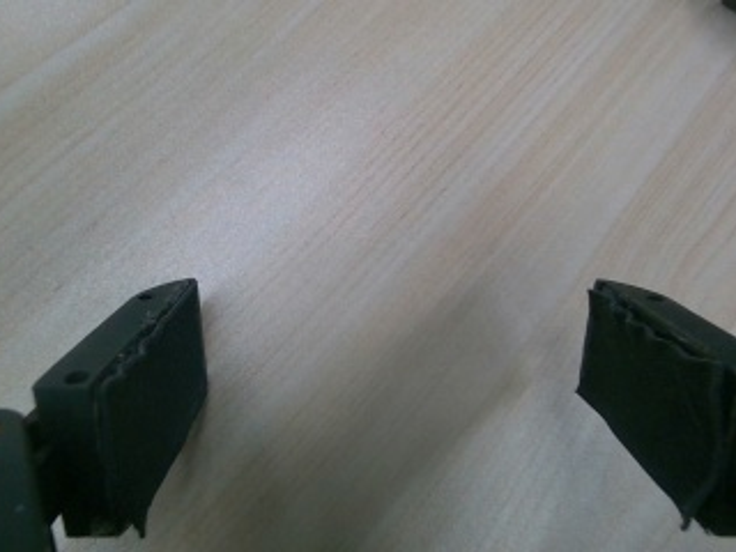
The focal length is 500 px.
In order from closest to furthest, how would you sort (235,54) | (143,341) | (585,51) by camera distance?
(143,341), (235,54), (585,51)

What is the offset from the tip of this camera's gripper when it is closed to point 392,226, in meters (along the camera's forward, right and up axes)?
(0.003, 0.001, 0.019)

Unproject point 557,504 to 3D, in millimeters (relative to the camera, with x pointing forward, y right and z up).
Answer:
(110, 41, -50)

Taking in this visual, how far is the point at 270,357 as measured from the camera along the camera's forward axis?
0.343ft

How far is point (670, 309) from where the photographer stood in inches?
3.21

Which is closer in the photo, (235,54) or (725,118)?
(235,54)

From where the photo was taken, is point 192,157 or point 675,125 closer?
point 192,157

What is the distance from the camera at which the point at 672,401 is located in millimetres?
73

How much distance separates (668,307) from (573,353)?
0.039 meters

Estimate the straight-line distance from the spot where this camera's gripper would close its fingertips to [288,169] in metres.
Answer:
0.039

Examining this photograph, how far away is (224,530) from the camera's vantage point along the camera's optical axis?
0.096 metres

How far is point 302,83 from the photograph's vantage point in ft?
0.393

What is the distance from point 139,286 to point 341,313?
0.141 feet

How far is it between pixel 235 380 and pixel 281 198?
0.135 feet

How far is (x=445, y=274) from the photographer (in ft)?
0.383

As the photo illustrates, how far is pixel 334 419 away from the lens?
0.104 m

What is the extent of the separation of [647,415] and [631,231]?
0.216 feet

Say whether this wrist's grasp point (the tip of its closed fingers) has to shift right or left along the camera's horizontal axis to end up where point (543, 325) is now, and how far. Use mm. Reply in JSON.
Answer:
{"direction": "right", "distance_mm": 37}

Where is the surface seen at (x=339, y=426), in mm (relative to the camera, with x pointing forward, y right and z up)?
(104, -6, -32)

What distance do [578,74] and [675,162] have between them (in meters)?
0.035

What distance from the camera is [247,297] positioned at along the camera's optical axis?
0.348 ft

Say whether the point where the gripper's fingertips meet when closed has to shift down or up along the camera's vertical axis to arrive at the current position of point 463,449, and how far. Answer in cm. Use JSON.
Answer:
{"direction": "down", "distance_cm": 3.0}

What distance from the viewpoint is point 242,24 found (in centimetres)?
12.0

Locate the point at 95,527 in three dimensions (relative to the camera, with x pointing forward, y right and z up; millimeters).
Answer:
(60, -34, -31)

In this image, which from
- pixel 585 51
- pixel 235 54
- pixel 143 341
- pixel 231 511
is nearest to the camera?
pixel 143 341

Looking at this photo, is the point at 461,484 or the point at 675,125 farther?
the point at 675,125
